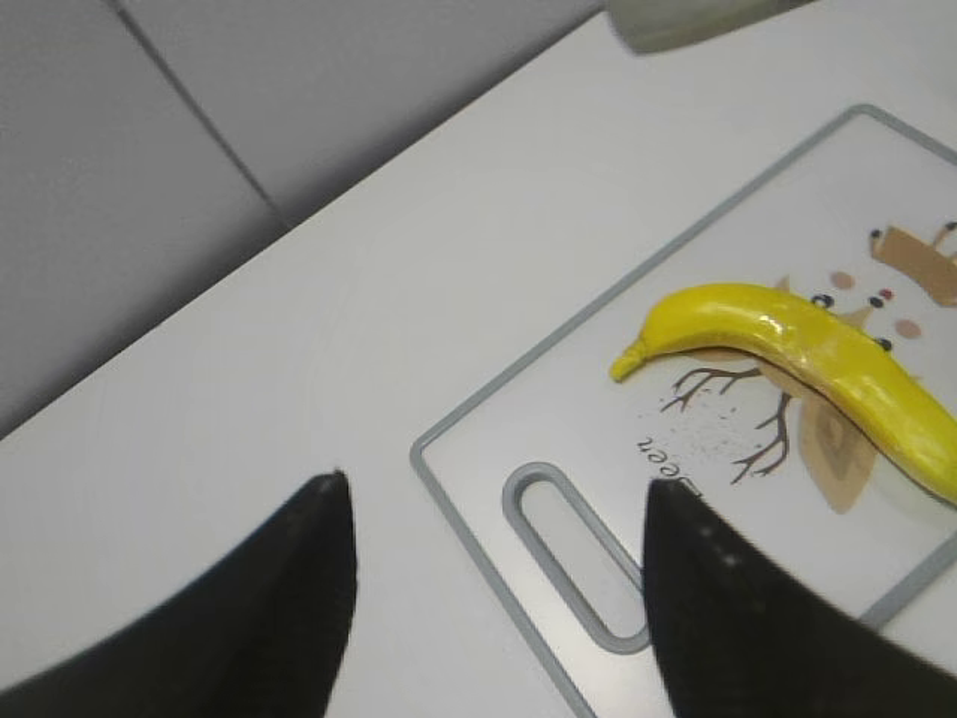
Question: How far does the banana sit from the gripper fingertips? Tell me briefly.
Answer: Right now, the banana is 30.4 cm from the gripper tips.

